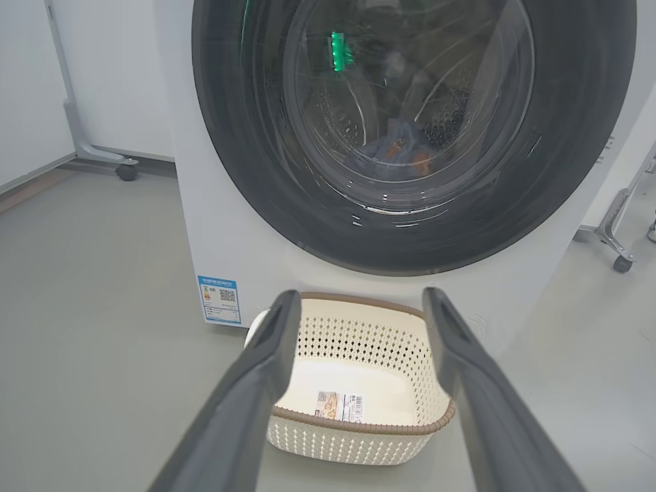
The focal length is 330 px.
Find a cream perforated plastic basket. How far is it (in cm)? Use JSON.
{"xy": [363, 357], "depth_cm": 56.9}
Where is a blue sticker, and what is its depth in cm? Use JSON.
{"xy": [220, 296], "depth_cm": 54.1}
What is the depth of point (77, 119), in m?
0.95
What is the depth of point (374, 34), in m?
0.38
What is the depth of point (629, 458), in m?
0.50
